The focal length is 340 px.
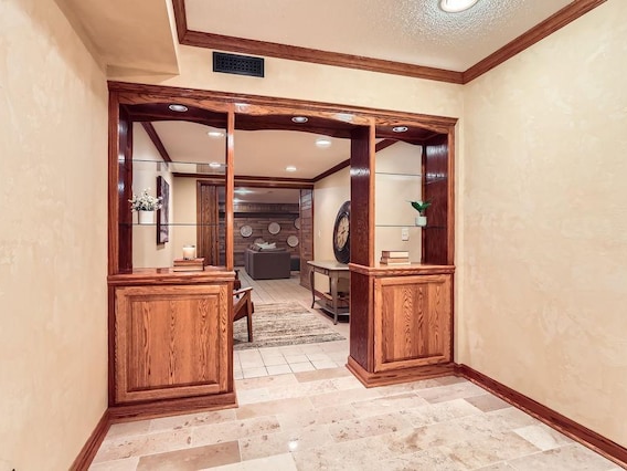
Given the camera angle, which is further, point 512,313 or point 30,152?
point 512,313

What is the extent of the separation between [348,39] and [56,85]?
1782 millimetres

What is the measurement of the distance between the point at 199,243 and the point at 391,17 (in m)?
5.33

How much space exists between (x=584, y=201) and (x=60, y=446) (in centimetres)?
293

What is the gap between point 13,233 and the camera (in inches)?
45.7

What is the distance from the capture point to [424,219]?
3086mm

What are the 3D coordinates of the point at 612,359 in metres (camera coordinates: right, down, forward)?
(1.59, 0.66, 1.82)

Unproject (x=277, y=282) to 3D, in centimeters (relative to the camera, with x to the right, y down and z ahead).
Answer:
(-94, 123, 895)

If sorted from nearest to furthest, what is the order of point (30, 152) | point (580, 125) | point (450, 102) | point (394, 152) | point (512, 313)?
1. point (30, 152)
2. point (580, 125)
3. point (512, 313)
4. point (450, 102)
5. point (394, 152)

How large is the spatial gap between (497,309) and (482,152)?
122 cm

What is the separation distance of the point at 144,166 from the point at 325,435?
246cm

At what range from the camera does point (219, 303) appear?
2.39 meters

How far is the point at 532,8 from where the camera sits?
6.71 ft

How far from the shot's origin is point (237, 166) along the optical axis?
578cm

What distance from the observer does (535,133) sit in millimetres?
2262

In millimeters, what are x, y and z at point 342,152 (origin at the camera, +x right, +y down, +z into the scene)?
(421, -1202, 4914)

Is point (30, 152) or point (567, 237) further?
point (567, 237)

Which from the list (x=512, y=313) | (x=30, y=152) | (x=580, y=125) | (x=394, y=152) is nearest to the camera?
(x=30, y=152)

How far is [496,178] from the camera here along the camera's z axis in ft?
8.43

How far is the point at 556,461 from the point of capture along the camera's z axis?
5.88ft

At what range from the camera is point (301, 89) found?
8.36ft

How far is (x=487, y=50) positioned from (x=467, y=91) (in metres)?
0.39

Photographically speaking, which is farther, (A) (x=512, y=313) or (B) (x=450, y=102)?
(B) (x=450, y=102)
